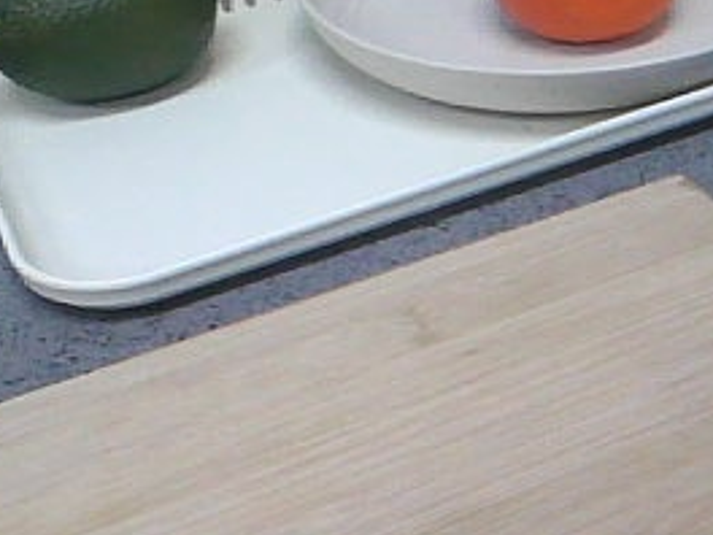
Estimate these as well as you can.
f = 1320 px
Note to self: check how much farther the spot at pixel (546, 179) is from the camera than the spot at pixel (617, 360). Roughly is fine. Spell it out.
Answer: Nine centimetres
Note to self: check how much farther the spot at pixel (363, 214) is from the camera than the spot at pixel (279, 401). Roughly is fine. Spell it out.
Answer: Seven centimetres
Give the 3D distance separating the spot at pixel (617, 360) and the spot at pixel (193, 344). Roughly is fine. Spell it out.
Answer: Eleven centimetres
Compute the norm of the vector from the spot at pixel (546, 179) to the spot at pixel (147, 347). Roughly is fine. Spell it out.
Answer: Thirteen centimetres
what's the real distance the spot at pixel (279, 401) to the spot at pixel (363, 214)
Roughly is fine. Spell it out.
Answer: Nine centimetres
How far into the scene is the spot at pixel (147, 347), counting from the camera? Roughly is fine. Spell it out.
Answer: Thirty-seven centimetres
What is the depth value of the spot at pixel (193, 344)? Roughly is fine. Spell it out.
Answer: Thirty-four centimetres
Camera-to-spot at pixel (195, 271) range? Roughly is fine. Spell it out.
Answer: Thirty-eight centimetres
